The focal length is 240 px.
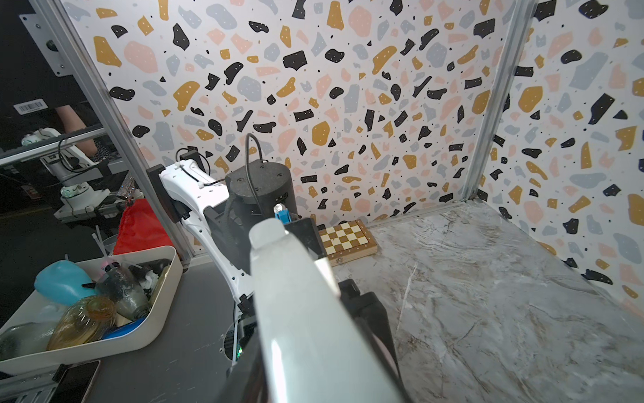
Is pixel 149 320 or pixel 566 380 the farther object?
pixel 149 320

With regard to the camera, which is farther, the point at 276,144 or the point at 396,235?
the point at 396,235

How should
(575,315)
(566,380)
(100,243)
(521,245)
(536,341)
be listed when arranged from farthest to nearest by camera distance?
1. (521,245)
2. (100,243)
3. (575,315)
4. (536,341)
5. (566,380)

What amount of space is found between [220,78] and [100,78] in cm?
24.4

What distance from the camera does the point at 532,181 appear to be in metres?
0.693

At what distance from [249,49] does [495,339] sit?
0.794 metres

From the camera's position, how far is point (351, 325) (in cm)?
7.1

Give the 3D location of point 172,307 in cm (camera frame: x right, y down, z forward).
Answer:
(-39.8, 26.2, 61.0)

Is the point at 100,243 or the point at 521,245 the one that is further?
the point at 521,245

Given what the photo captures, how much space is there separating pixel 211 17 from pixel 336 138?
0.399 meters

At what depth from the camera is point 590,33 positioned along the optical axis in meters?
0.518

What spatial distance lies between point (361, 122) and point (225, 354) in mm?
648

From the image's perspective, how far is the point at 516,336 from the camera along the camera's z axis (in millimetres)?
510

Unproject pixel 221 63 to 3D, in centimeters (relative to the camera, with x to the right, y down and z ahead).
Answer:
(-23.4, -29.8, 53.3)

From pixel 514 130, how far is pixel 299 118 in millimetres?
629

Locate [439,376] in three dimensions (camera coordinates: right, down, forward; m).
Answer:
(0.223, 0.312, 0.464)

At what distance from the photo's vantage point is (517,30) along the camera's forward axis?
2.040ft

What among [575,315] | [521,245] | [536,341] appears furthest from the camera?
[521,245]

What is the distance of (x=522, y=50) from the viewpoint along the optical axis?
64.4 cm

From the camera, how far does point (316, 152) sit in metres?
0.703

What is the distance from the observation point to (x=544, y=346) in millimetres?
493

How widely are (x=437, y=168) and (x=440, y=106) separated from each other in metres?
0.202

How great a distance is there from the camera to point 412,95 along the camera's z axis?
681mm
